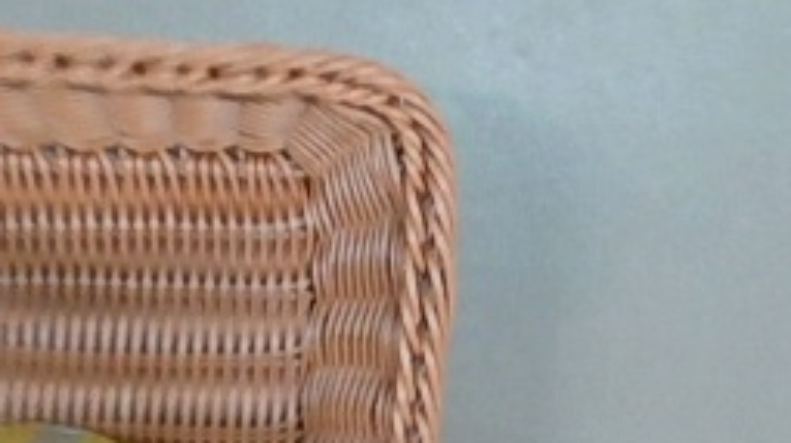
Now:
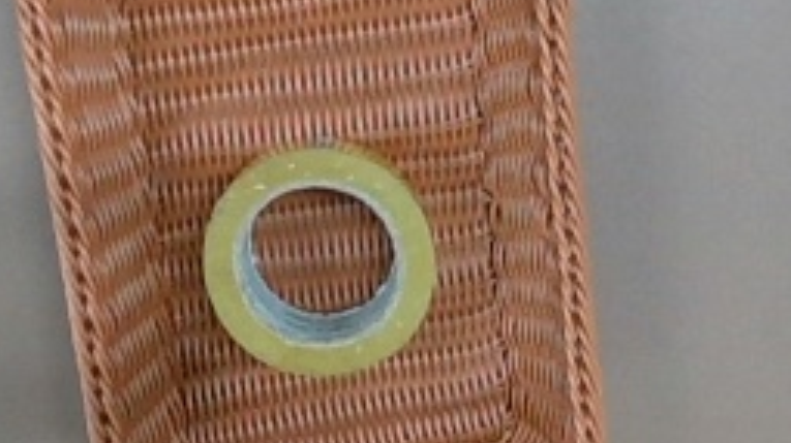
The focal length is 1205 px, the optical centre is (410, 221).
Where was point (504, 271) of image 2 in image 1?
out of view
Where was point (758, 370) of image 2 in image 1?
out of view
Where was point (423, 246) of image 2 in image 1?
out of view
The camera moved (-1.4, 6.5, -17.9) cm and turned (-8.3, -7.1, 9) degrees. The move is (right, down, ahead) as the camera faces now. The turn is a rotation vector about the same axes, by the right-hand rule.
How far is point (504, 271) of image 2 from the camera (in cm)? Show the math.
In image 1: out of view, so can't triangulate
Estimated depth ≈ 62.0 cm
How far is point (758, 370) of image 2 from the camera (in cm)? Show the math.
In image 1: out of view, so can't triangulate
Estimated depth ≈ 63.7 cm
